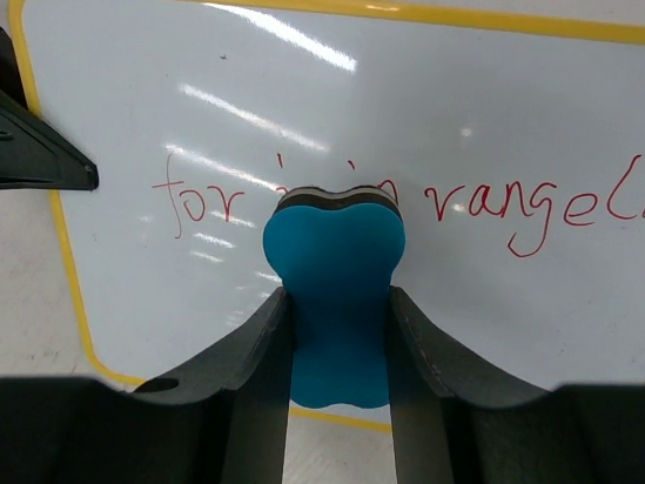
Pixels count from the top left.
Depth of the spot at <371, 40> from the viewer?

6.9 in

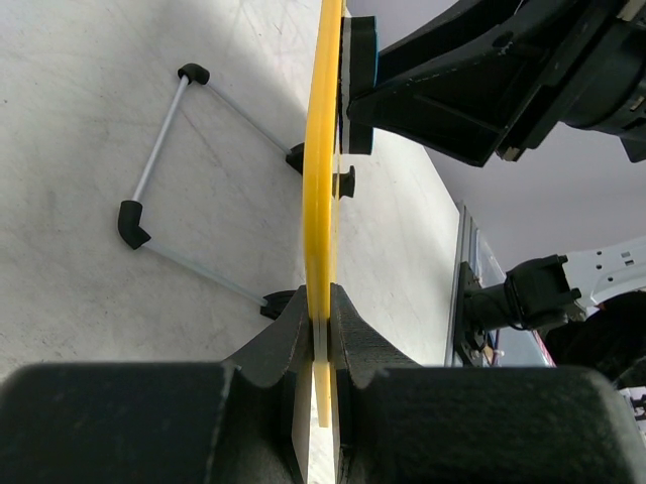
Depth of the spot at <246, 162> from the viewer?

12.1 in

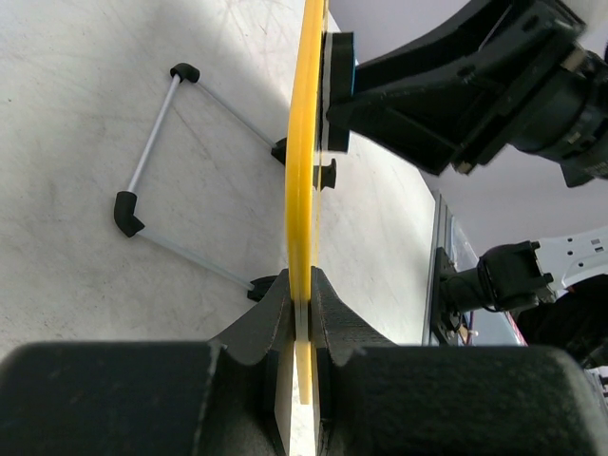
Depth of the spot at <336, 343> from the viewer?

3.0 in

